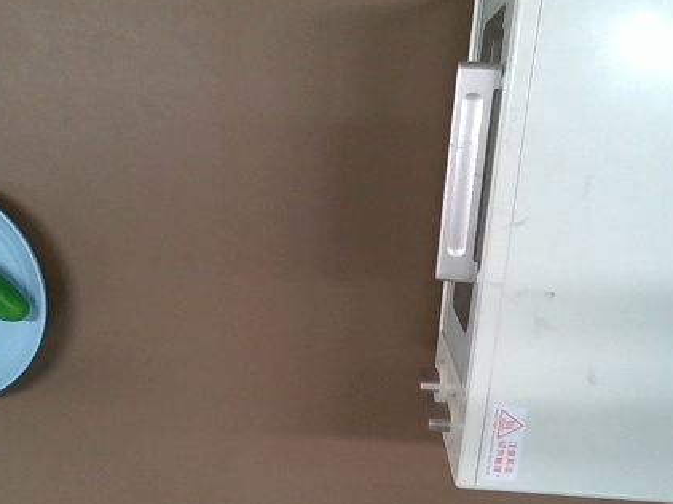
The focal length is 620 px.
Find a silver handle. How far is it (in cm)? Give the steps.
Location: (476, 78)
Opposite edges: (453, 279), (480, 64)
Apparent size = √((480 − 453)² + (279 − 64)²) = 217 px
Physical size ≈ 13.1 cm
Distance = focal length × physical size ÷ apparent size = 620 × 13.1 ÷ 217 = 37.4 cm
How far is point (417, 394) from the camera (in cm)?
62.5
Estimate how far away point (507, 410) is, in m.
0.403
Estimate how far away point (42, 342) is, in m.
0.616
